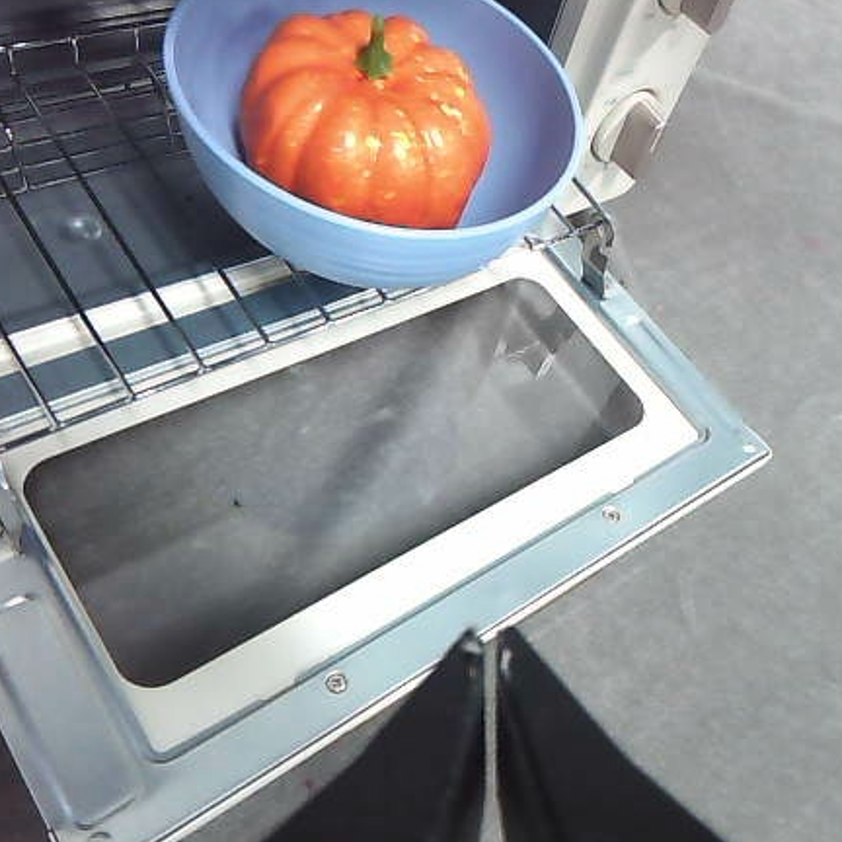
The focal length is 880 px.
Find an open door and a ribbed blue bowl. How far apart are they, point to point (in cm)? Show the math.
Open door: at (675, 431), depth ≈ 36.8 cm
Ribbed blue bowl: at (517, 94), depth ≈ 34.3 cm
Gap across the image ≈ 14.6 cm
Depth gap = 36.8 − 34.3 = 2.5 cm
Total distance = √(gap across the image² + depth gap²) = √(14.6² + 2.5²) = 14.8 cm
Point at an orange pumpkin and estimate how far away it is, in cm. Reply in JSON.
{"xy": [365, 121], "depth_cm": 29.0}
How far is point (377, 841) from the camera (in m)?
0.07
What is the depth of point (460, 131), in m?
0.31
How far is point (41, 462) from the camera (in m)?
0.33
